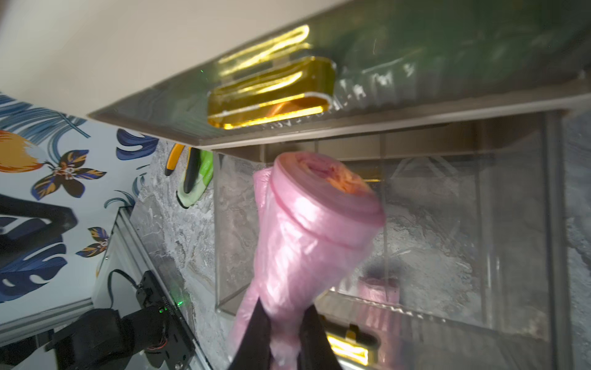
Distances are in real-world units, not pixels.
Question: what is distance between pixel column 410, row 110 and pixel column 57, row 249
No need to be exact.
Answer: 733 millimeters

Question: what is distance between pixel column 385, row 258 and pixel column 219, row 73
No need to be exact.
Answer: 237 millimeters

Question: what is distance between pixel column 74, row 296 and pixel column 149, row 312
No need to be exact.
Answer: 366 millimeters

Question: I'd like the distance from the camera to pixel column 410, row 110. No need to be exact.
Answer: 87 millimeters

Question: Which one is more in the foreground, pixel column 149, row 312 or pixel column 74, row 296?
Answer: pixel column 149, row 312

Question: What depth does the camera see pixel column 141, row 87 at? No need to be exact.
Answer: 74 millimeters

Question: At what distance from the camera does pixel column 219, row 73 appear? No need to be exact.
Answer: 66 millimeters

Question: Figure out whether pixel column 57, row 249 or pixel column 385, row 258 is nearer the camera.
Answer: pixel column 385, row 258

